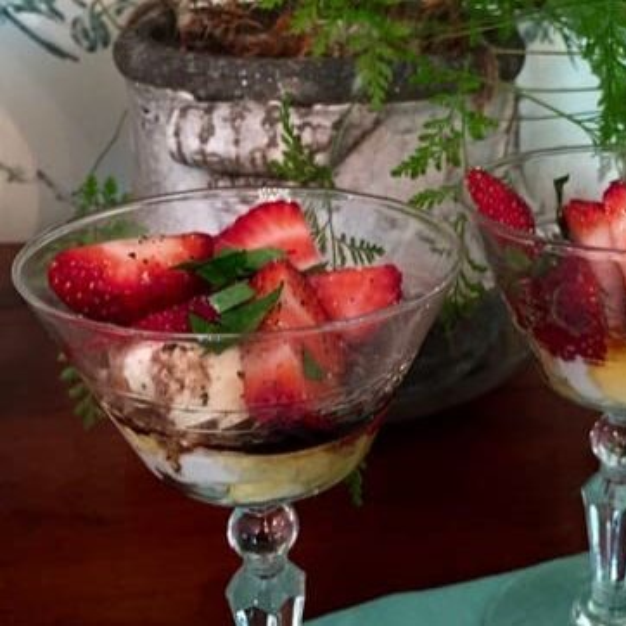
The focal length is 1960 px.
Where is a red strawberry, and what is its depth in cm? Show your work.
Position in the image: (128, 275)
Endpoints: (52, 289), (210, 255)
Size in the image = √((210 - 52)² + (289 - 255)²) = 162 px
Real size ≈ 3.8 cm
Depth = focal length · real size / size in the image = 1960 · 3.8 / 162 = 46.0 cm
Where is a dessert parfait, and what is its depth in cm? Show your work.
Position in the image: (237, 351)
Endpoints: (54, 296), (393, 389)
Size in the image = √((393 - 54)² + (389 - 296)²) = 352 px
Real size ≈ 8.1 cm
Depth = focal length · real size / size in the image = 1960 · 8.1 / 352 = 45.1 cm
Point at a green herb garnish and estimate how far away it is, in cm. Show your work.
Position in the image: (232, 265)
Endpoints: (178, 268), (284, 253)
Size in the image = √((284 - 178)² + (268 - 253)²) = 107 px
Real size ≈ 2.5 cm
Depth = focal length · real size / size in the image = 1960 · 2.5 / 107 = 45.8 cm
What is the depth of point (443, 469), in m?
0.579
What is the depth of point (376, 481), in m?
0.572
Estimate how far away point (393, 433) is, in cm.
59.9
